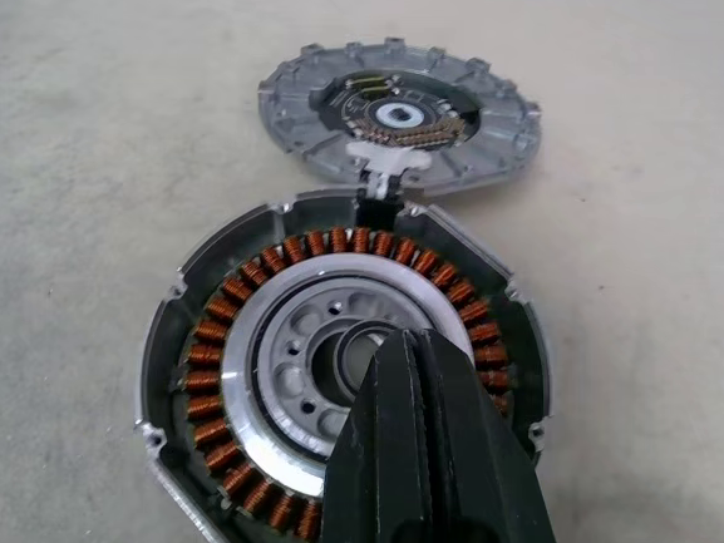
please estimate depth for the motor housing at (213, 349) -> 0.104 meters from the camera.
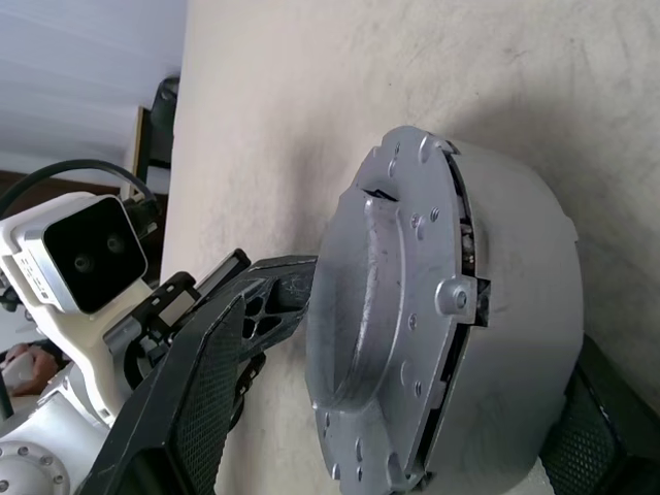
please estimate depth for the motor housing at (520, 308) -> 0.067 meters from the camera.
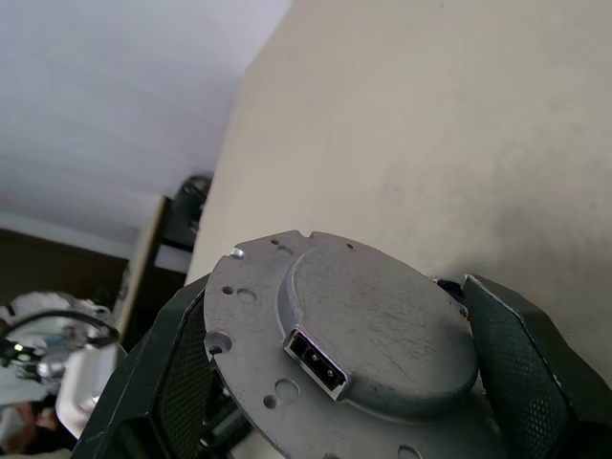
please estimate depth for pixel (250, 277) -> 0.094 meters from the camera.
